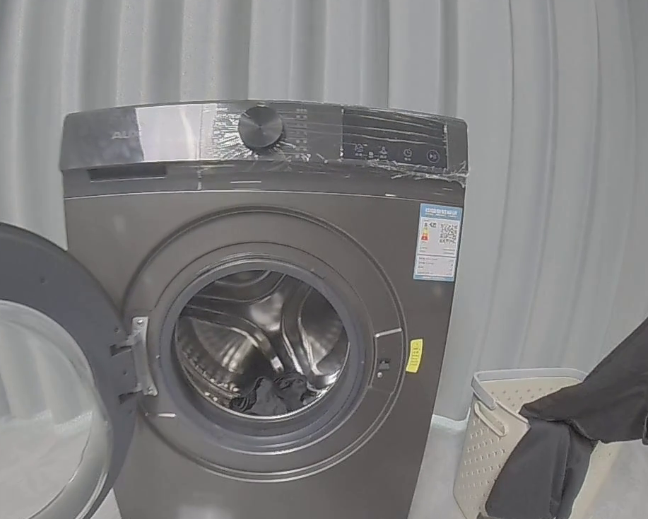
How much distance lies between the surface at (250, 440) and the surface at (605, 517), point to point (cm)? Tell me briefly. Straight-line distance, the surface at (250, 440) to the surface at (605, 517): 100.3cm.
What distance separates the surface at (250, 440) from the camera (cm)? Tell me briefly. The camera sees the surface at (250, 440) at a depth of 56.0cm.
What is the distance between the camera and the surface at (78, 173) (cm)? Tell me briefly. The estimated depth of the surface at (78, 173) from the camera is 47.2cm.
